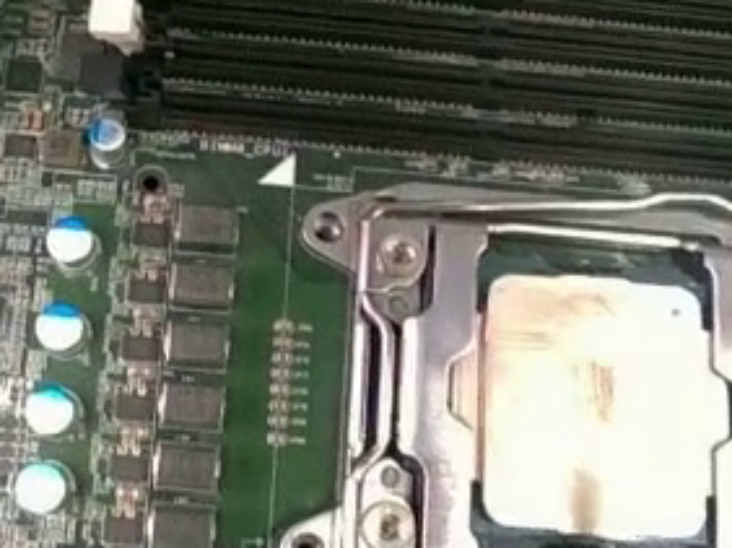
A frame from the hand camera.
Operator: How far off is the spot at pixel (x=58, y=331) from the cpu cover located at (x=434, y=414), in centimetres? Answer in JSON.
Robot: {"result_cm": 6}
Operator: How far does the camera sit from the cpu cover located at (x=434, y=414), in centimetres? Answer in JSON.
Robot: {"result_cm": 18}
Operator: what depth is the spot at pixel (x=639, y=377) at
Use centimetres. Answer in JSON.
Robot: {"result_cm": 18}
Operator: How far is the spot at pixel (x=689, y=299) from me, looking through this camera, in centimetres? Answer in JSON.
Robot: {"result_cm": 19}
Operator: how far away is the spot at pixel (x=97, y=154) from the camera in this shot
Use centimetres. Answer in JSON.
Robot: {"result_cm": 18}
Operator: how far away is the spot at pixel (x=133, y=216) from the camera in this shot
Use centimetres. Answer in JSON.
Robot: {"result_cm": 18}
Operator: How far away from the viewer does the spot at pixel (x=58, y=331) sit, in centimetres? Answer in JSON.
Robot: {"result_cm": 17}
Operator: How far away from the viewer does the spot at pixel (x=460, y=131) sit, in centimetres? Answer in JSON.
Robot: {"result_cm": 19}
